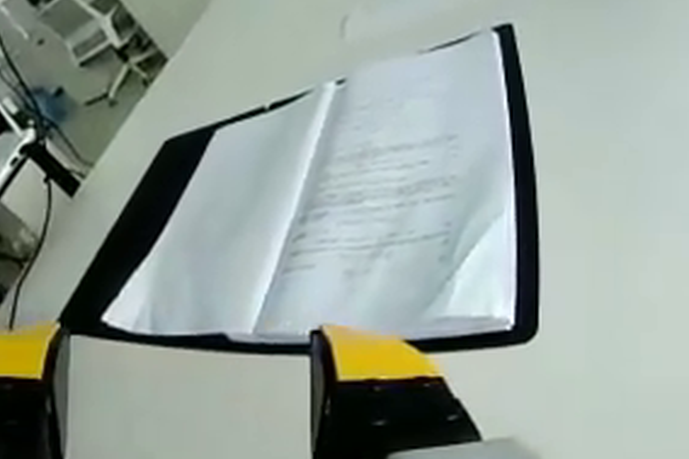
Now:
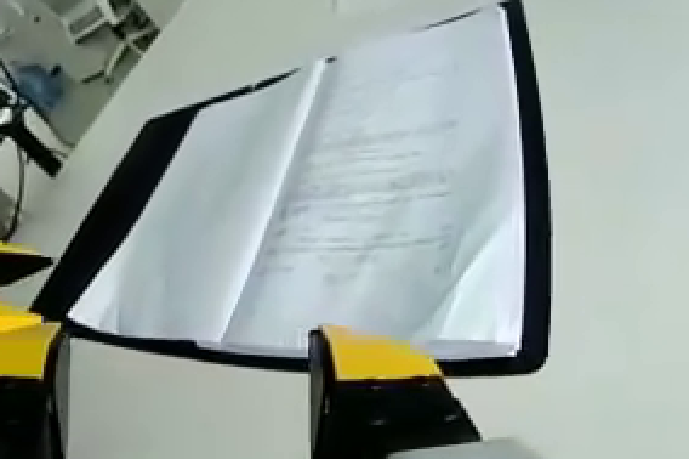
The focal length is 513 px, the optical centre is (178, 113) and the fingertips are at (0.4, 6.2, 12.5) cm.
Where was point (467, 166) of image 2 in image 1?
[467, 172]
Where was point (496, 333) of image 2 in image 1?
[493, 310]
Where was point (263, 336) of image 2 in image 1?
[291, 326]
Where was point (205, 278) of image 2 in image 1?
[232, 278]
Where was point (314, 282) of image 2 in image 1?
[334, 277]
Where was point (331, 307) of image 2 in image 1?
[349, 298]
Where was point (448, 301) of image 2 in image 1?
[451, 284]
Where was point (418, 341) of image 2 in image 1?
[426, 318]
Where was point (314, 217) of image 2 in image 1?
[332, 221]
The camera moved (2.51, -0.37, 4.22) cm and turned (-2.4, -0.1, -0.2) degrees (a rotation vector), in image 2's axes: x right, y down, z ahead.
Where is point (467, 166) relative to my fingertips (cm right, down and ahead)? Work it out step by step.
In image 1: (467, 172)
Lens distortion: too large to triangulate
Depth: about 28.1 cm
Right of the camera: about 17.9 cm
Down from the camera: about 3.3 cm
Offset = (right, down, depth) - fingertips = (17.9, 3.3, 28.1) - (0.4, 6.2, 12.5) = (17.5, -2.9, 15.6) cm
Is that point where the fingertips would close? no
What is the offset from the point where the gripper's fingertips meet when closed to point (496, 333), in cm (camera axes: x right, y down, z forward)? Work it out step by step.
In image 1: (493, 310)
Lens distortion: large, but it mostly cancels out here
With the camera's turn undone = (493, 310) rotated by (2.4, 0.1, 0.2) degrees = (489, 287)
Parallax in y = 287 - 333 = -46 px
Pixels from centre = 287 - 113 = 174 px
Depth = (focal length * move down - pixels from centre * move ahead) / parallax = (513 * (-0.37) - 174 * 4.22) / (-46) = (-189.81 - 734.28) / (-46) = -924.09 / (-46) = 20.1 cm
Right of the camera: about 15.7 cm
Down from the camera: about 10.9 cm
Offset = (right, down, depth) - fingertips = (15.7, 10.9, 20.1) - (0.4, 6.2, 12.5) = (15.3, 4.7, 7.6) cm
Is that point where the fingertips would close? no
